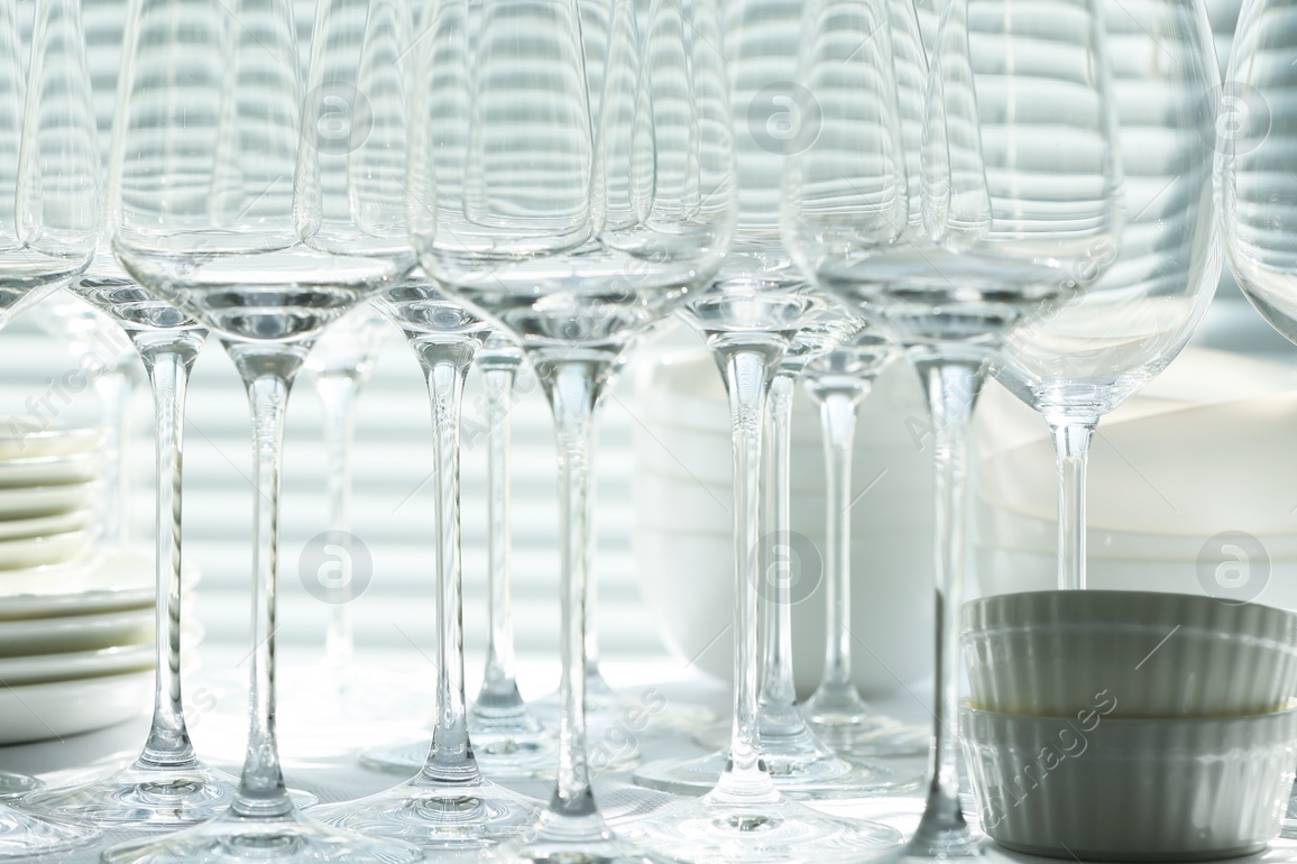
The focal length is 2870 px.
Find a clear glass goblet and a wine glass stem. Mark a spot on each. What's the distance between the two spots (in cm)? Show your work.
Clear glass goblet: pixel (560, 287), depth ≈ 64.1 cm
Wine glass stem: pixel (949, 594), depth ≈ 63.9 cm
Offset across the image ≈ 11.0 cm
Depth offset = 64.1 − 63.9 = 0.2 cm
Total distance = √(offset across the image² + depth offset²) = √(11.0² + 0.2²) = 11.0 cm
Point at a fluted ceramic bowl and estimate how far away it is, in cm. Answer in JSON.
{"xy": [1129, 655], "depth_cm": 66.9}
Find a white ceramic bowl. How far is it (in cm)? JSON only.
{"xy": [1192, 488], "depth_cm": 85.3}
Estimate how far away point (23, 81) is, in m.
0.71
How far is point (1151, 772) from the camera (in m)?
0.67
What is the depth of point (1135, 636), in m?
0.67
